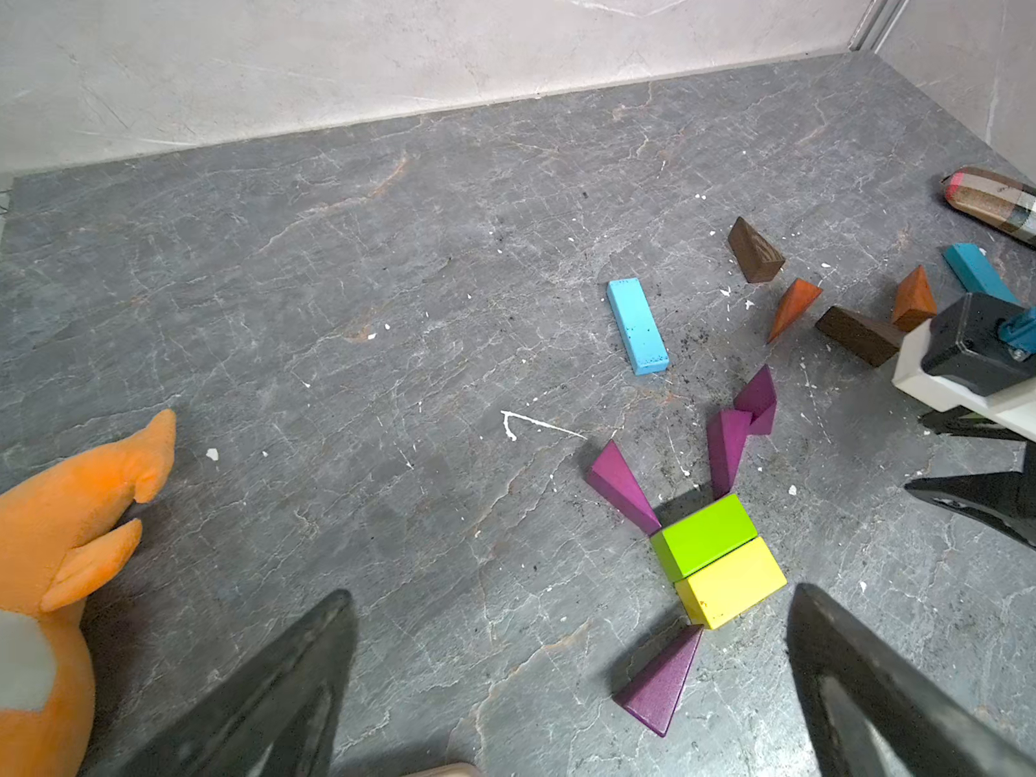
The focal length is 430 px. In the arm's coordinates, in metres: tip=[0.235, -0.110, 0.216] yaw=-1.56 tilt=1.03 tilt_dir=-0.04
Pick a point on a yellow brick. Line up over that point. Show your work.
Yellow brick: at (740, 578)
Spot straight below the gripper: (541, 646)
Offset right in the picture ≈ 0.121 m
Offset up in the picture ≈ 0.034 m
Picture right, in the arm's axes = (cos(yaw), sin(yaw)) = (cos(-1.56), sin(-1.56)) = (0.011, -1.000)
Picture up, in the arm's axes = (-sin(yaw), cos(yaw)) = (1.000, 0.011)
Move = offset right · picture right + offset up · picture up = 0.121 · (0.011, -1.000) + 0.034 · (1.000, 0.011) = (0.035, -0.121) m
New position = tip + move = (0.235, -0.110) + (0.035, -0.121) = (0.270, -0.231) m
Length of the move = √(0.035² + (-0.121)²) = 0.126 m
Already lined up (within 0.02 m)? 0.126 ≥ 0.02, so no
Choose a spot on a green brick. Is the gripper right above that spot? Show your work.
Green brick: at (710, 532)
Spot straight below the gripper: (541, 646)
Offset right in the picture ≈ 0.107 m
Offset up in the picture ≈ 0.059 m
Picture right, in the arm's axes = (cos(yaw), sin(yaw)) = (cos(-1.56), sin(-1.56)) = (0.011, -1.000)
Picture up, in the arm's axes = (-sin(yaw), cos(yaw)) = (1.000, 0.011)
Move = offset right · picture right + offset up · picture up = 0.107 · (0.011, -1.000) + 0.059 · (1.000, 0.011) = (0.060, -0.106) m
New position = tip + move = (0.235, -0.110) + (0.060, -0.106) = (0.295, -0.216) m
Length of the move = √(0.060² + (-0.106)²) = 0.122 m
Lined up (within 0.02 m)? 0.122 ≥ 0.02, so no
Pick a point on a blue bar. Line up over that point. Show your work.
Blue bar: at (645, 349)
Spot straight below the gripper: (541, 646)
Offset right in the picture ≈ 0.078 m
Offset up in the picture ≈ 0.200 m
Picture right, in the arm's axes = (cos(yaw), sin(yaw)) = (cos(-1.56), sin(-1.56)) = (0.011, -1.000)
Picture up, in the arm's axes = (-sin(yaw), cos(yaw)) = (1.000, 0.011)
Move = offset right · picture right + offset up · picture up = 0.078 · (0.011, -1.000) + 0.200 · (1.000, 0.011) = (0.201, -0.076) m
New position = tip + move = (0.235, -0.110) + (0.201, -0.076) = (0.436, -0.186) m
Length of the move = √(0.201² + (-0.076)²) = 0.215 m
Already lined up (within 0.02 m)? 0.215 ≥ 0.02, so no
